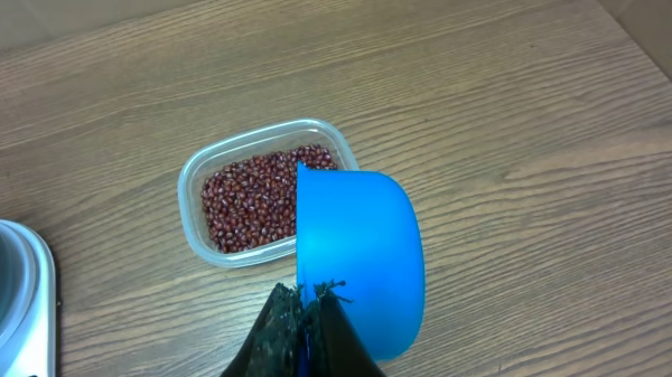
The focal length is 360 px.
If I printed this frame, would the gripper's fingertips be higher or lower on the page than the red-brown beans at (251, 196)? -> lower
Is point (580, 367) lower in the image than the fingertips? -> yes
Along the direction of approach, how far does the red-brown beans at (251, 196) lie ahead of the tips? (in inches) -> roughly 9.1 inches
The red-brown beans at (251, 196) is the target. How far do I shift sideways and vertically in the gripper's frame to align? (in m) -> left 0.059 meters, then down 0.090 meters
